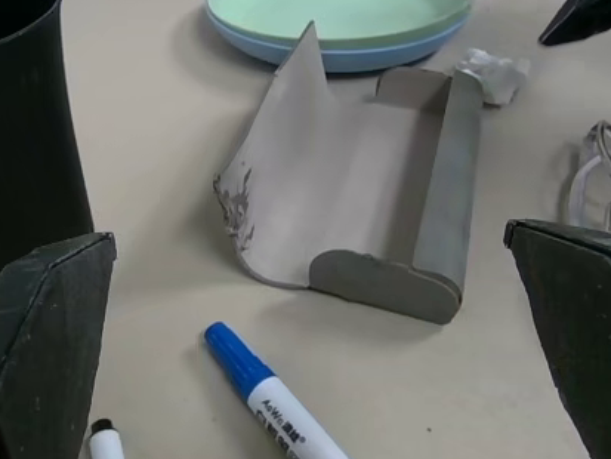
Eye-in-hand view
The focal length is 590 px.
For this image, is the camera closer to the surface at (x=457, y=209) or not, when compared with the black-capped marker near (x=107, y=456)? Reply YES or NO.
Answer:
NO
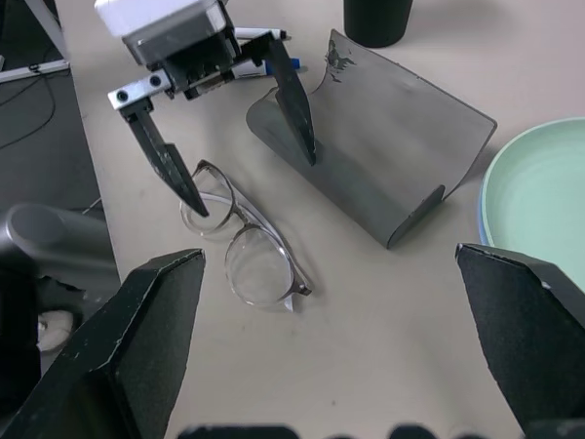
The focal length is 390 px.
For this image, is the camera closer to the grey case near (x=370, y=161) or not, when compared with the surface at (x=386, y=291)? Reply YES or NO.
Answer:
NO
